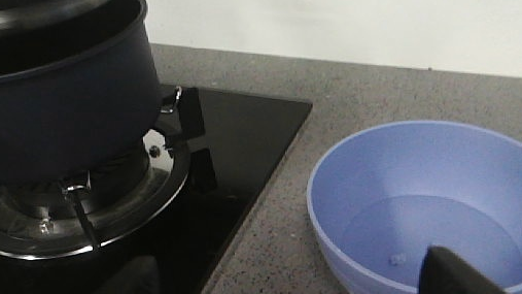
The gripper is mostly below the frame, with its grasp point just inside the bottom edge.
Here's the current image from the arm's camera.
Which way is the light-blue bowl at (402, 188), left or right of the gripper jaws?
From what I can see, right.
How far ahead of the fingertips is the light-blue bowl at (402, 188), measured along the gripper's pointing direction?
Something like 23.8 centimetres.
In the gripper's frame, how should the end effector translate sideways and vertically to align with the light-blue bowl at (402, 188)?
It's 8.4 centimetres right and 8.5 centimetres down in the gripper's frame.
